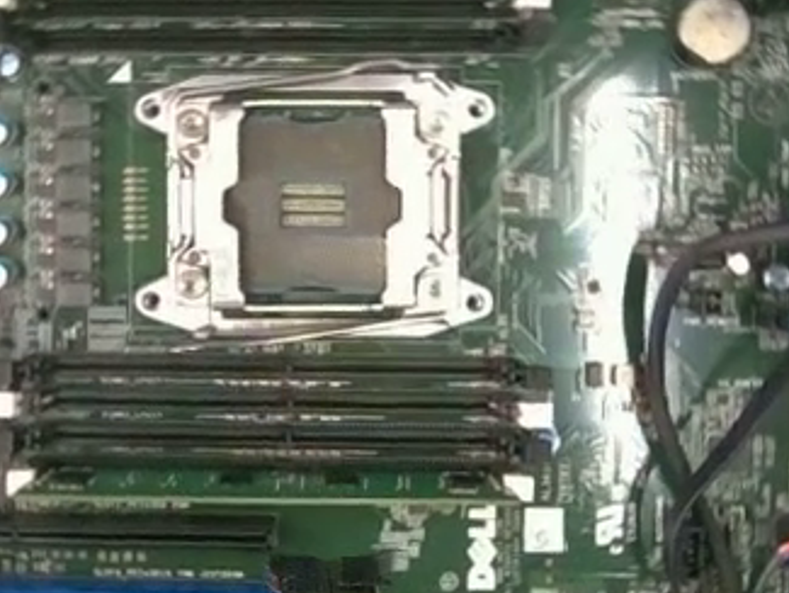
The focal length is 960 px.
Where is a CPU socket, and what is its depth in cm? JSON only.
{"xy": [311, 178], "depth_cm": 27.6}
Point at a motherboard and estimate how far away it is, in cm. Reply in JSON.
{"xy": [236, 215], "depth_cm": 27.7}
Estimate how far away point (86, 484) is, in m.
0.265
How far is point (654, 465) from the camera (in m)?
0.276
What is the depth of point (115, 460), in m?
0.281
